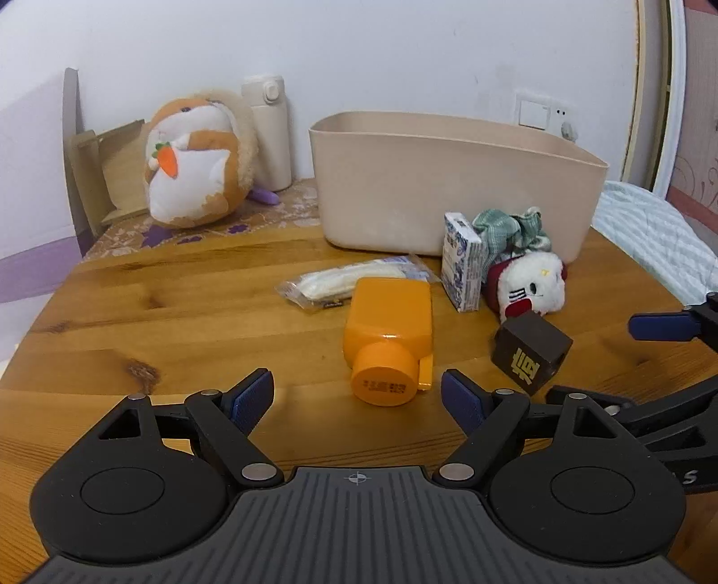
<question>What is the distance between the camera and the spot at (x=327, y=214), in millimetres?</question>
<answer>306 millimetres</answer>
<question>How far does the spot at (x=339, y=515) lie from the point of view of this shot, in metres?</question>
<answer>0.049 metres</answer>
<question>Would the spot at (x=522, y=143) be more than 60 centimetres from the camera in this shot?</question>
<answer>no</answer>
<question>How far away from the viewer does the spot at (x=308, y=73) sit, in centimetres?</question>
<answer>43.6 centimetres</answer>
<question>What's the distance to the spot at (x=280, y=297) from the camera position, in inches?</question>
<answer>10.7 inches</answer>
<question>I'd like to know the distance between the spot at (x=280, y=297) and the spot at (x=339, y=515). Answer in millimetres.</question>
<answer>233 millimetres</answer>
